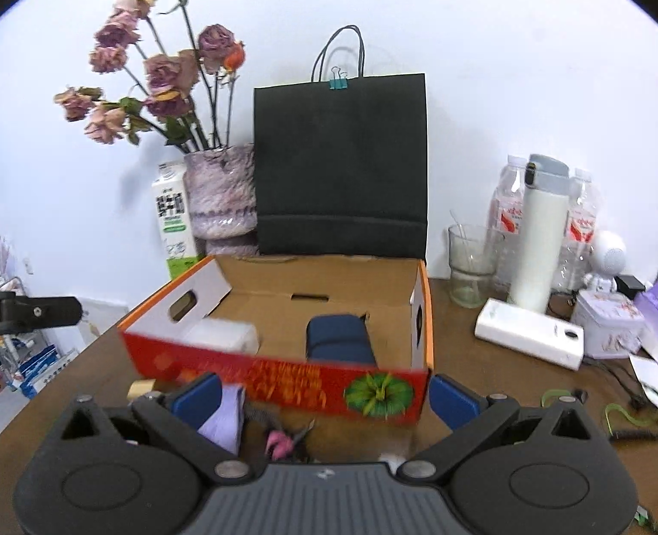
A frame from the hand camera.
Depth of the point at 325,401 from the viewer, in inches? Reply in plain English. The camera is separated from the point at 325,401 by 10.4 in.
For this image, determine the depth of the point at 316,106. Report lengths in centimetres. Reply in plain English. Along the camera's viewing axis, the point at 316,106 is 41.4 cm out.
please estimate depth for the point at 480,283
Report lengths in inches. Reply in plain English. The point at 480,283 lies at roughly 16.8 in from the camera.
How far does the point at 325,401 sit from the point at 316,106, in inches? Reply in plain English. Straight-line distance, the point at 316,106 to the point at 325,401: 14.9 in.
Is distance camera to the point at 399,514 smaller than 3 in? yes
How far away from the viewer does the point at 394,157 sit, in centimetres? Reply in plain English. From the viewpoint of this photo, the point at 394,157 is 39.8 cm away.
